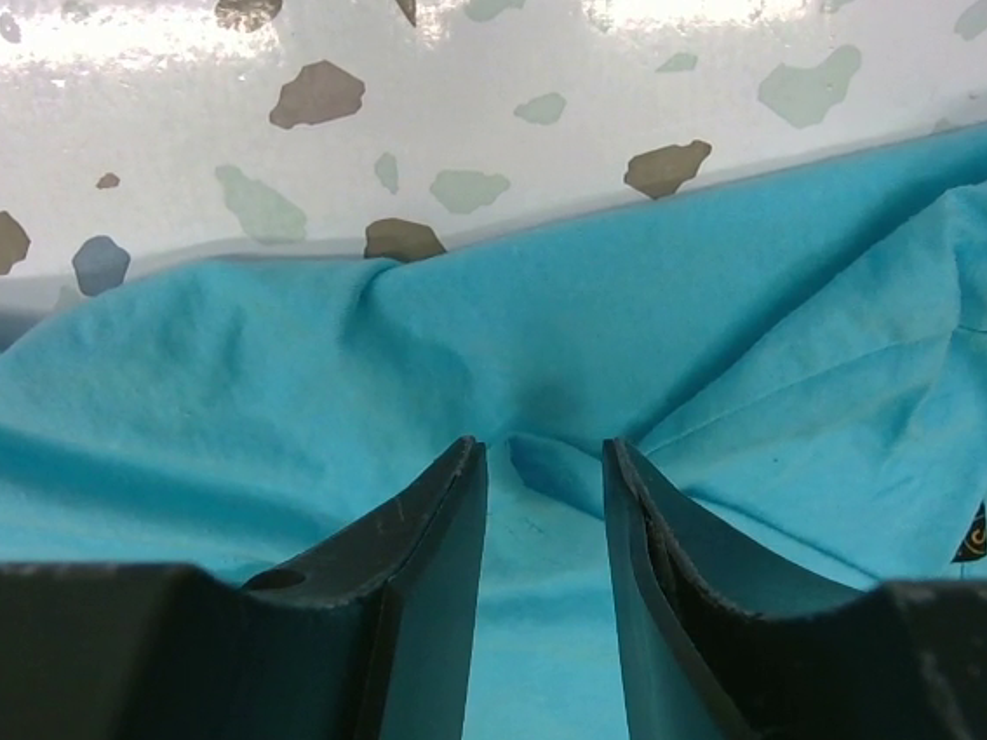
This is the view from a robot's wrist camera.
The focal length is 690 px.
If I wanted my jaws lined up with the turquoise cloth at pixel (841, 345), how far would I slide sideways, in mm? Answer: Right: 67 mm
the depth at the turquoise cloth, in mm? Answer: 152 mm
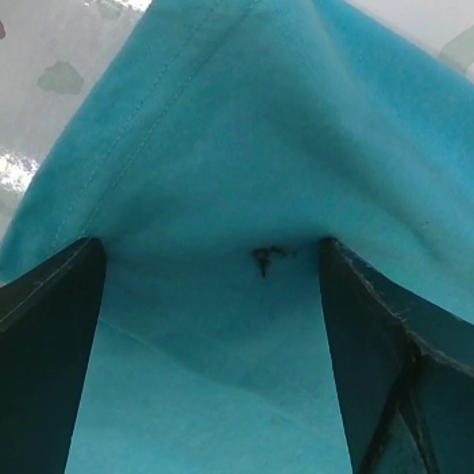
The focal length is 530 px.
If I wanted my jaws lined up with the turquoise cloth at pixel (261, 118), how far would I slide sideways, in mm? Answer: Right: 15 mm
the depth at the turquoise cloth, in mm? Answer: 142 mm
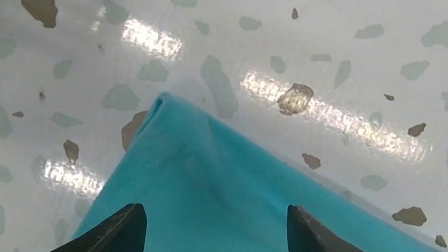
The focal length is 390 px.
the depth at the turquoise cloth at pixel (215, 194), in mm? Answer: 202 mm
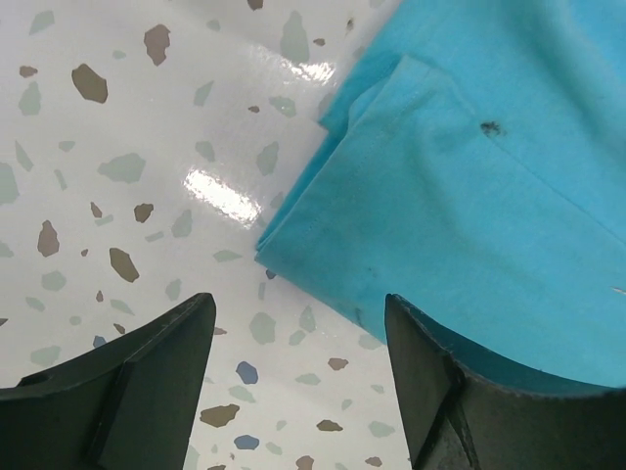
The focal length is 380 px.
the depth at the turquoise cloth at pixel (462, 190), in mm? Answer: 184 mm
